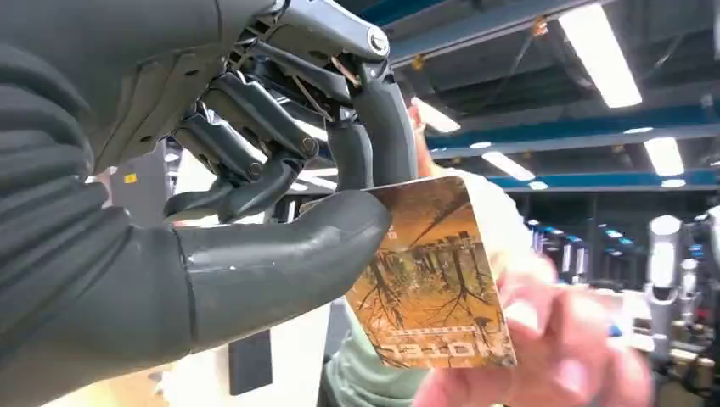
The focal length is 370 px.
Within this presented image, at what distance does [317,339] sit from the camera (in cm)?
53.0

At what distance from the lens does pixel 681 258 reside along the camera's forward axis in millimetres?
1529

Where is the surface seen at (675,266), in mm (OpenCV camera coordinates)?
(1320, 254, 1522)

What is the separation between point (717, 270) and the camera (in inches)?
55.29

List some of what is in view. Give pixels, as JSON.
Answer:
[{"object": "card", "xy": [430, 275]}]

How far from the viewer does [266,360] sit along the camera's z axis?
0.430 metres

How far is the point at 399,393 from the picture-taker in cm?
68.8

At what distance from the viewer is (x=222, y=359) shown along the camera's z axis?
0.437 metres

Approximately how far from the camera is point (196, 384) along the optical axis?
1.373 ft

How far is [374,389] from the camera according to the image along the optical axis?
706 mm

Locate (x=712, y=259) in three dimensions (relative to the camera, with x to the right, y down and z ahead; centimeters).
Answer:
(138.9, 20.9, 143.5)
